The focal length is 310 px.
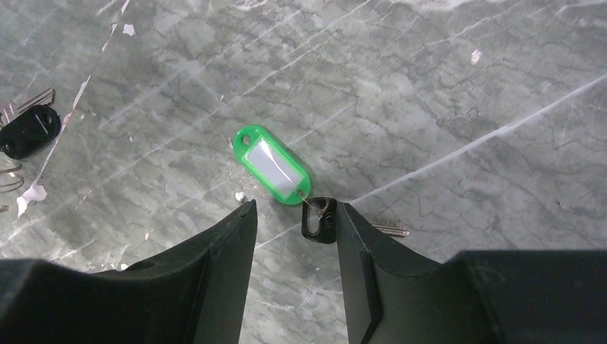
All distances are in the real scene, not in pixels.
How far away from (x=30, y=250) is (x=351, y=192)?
0.225m

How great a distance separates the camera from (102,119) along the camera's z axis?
7.20 inches

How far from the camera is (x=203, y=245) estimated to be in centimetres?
9.2

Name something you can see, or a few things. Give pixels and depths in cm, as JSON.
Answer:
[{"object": "key", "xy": [319, 218], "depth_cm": 15.8}, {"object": "bench", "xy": [466, 86], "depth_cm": 13.6}]

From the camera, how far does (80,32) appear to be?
0.178 meters

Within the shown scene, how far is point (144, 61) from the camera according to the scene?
171 millimetres

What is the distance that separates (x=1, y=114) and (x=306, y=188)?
209mm

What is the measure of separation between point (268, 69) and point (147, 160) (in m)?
0.089

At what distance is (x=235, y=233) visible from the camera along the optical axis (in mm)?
109

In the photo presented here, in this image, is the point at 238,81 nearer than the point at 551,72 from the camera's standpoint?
No

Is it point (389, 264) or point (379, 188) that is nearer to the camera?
point (389, 264)

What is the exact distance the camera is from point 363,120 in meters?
0.148

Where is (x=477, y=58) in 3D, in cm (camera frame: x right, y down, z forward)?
(7.3, -4.8, 13.3)

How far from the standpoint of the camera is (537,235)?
137mm

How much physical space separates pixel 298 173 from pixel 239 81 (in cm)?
5.7

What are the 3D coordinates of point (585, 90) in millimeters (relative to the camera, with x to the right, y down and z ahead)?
(113, -33, 126)

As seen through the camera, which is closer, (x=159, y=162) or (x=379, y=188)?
(x=379, y=188)

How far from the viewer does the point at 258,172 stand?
6.32 inches
